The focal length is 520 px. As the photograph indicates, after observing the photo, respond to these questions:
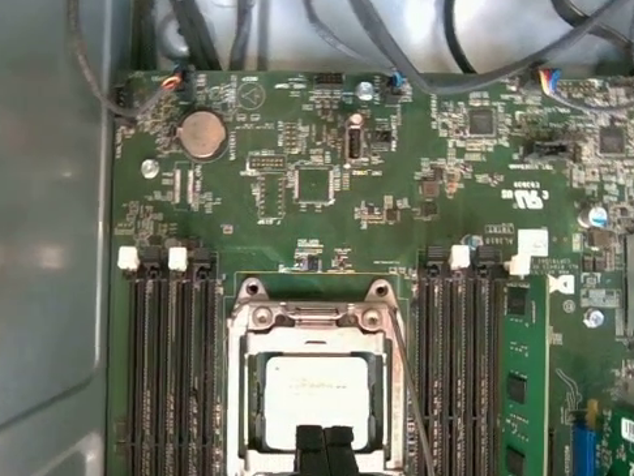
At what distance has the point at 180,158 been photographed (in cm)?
22.7

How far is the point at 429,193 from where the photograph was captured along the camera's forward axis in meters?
0.23

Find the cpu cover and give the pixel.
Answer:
[312, 317]

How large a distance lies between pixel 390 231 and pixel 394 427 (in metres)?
0.08

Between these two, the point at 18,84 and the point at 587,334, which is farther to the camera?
the point at 587,334

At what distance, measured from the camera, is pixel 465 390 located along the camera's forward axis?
22.1cm

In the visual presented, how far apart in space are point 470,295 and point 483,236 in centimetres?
2.7

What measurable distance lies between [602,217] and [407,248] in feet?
0.27

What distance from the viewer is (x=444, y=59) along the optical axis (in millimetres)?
245

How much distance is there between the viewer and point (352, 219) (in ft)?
0.75

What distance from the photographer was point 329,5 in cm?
24.7

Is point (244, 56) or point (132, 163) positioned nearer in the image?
point (132, 163)

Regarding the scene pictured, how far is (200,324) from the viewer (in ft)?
0.72

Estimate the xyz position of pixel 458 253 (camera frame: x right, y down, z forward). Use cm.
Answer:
(5.6, 0.6, 20.9)

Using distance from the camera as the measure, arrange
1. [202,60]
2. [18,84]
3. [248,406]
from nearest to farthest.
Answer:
[18,84]
[248,406]
[202,60]

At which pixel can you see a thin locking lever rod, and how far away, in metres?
[406, 380], 0.221 metres

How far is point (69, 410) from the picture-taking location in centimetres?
18.8

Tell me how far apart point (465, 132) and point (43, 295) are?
0.596 ft

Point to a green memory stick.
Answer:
(515, 387)

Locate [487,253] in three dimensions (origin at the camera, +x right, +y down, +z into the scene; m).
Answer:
(0.070, 0.006, 0.215)
